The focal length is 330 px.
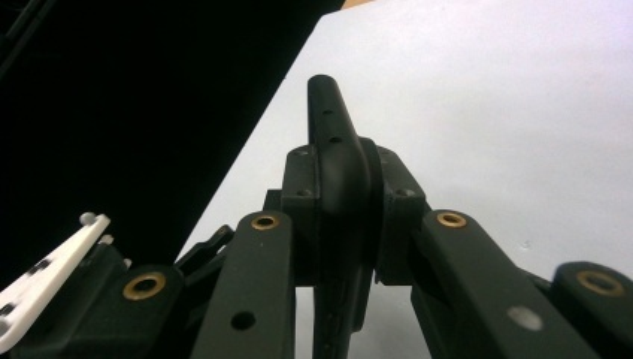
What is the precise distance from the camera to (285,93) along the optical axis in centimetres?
49.5

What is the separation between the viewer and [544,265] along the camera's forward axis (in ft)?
0.589

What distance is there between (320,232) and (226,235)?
12.9 cm

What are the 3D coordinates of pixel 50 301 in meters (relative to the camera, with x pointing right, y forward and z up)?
(-0.111, 0.134, -0.051)

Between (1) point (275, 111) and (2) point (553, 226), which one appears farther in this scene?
(1) point (275, 111)

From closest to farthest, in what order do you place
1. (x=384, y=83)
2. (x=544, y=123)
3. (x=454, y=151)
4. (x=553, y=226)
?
(x=553, y=226) < (x=544, y=123) < (x=454, y=151) < (x=384, y=83)

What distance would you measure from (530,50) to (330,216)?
256mm

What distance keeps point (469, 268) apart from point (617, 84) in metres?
0.220

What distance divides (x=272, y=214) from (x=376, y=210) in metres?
0.027

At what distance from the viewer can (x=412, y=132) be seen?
289mm

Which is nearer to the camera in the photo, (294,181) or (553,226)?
(294,181)

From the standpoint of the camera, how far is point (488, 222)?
210 mm

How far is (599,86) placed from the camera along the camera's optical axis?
0.202 m

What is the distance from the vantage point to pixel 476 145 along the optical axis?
240mm

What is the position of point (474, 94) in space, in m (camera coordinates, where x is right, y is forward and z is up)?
(0.129, 0.263, 0.068)

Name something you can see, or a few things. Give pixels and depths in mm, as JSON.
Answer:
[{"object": "phone case", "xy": [336, 142], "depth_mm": 88}]

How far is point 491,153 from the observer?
230 millimetres

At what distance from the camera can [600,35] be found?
21.6cm
